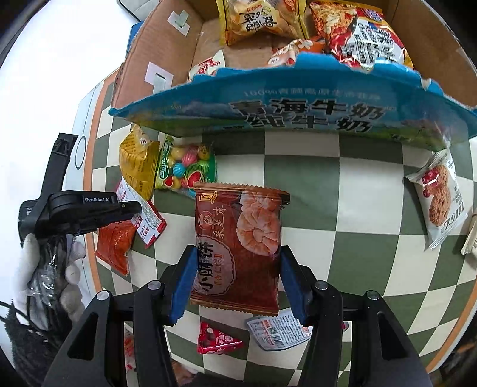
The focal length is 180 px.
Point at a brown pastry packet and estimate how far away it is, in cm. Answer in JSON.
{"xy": [238, 247], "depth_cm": 11.2}
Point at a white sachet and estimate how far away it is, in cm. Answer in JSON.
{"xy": [277, 330], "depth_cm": 18.4}
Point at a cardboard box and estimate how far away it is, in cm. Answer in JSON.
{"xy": [298, 116], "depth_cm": 13.0}
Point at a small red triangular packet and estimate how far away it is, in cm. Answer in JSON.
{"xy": [217, 339], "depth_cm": 19.8}
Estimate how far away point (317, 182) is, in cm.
17.0
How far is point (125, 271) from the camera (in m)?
0.241
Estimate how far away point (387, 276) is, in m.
0.142
